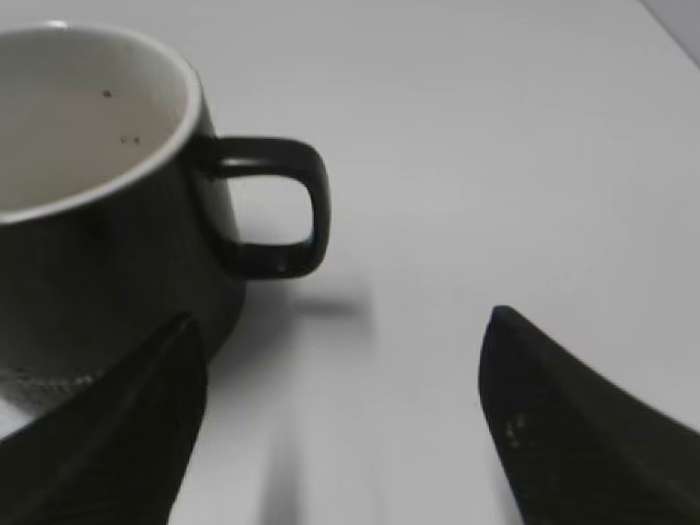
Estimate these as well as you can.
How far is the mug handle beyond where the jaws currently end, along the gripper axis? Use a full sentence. Along where the gripper points, the separation between its tips and the mug handle is 0.033 m.
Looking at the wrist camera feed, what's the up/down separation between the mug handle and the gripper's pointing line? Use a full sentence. To line the gripper up with the mug handle in its own frame, it must move 0.037 m up.
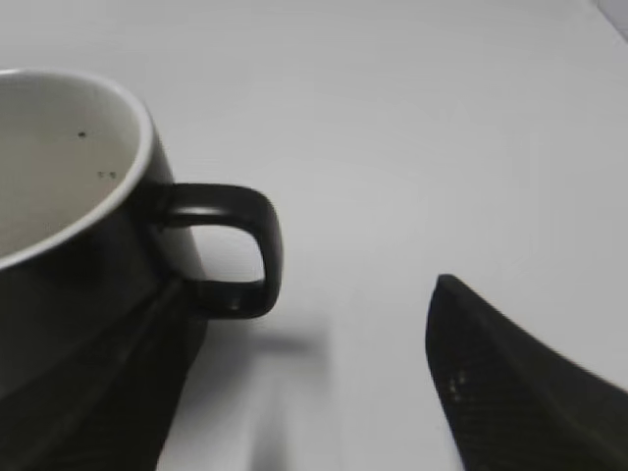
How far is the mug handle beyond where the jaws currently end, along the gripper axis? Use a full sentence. Along where the gripper points, the separation between its tips and the mug handle is 0.017 m.
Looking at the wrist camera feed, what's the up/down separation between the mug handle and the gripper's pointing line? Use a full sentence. To line the gripper up with the mug handle in its own frame, it must move 0.025 m up.
